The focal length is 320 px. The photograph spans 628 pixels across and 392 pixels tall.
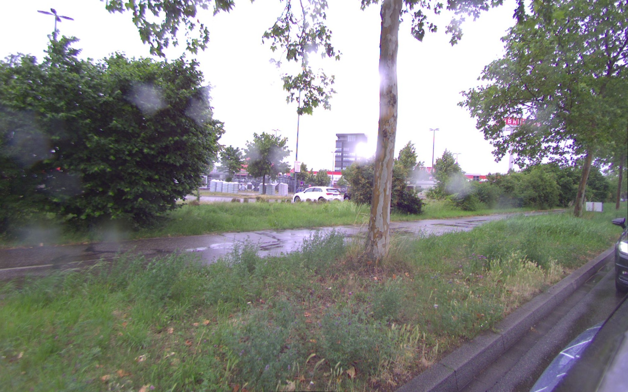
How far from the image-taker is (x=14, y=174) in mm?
7287

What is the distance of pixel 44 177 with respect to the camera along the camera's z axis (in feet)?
26.3

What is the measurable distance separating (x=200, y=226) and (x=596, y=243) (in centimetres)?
1103

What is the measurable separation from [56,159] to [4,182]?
108 cm

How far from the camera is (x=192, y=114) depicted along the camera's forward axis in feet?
33.1

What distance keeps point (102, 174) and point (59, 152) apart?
3.56ft

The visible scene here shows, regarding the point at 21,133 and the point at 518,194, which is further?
the point at 518,194

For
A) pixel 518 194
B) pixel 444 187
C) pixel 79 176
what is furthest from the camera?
pixel 518 194

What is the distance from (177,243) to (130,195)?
1645mm

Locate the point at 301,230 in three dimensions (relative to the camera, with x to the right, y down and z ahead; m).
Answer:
(-0.29, 1.26, 11.09)

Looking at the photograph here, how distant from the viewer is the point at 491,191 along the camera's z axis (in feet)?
86.3

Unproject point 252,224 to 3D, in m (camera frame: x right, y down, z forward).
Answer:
(-1.97, 1.07, 11.08)

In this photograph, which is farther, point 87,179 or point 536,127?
point 536,127

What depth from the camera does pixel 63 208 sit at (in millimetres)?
7699

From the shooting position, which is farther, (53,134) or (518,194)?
(518,194)

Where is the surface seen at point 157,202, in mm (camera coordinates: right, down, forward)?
(-4170, 265, 8890)

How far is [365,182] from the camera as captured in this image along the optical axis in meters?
18.1

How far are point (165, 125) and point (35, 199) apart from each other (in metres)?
3.38

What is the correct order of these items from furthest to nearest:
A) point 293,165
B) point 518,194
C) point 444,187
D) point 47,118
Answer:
1. point 293,165
2. point 518,194
3. point 444,187
4. point 47,118

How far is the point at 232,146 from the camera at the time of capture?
57528 millimetres

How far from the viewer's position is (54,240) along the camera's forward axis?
7.42m

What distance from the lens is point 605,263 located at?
6.95m

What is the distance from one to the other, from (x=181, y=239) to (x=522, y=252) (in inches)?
308
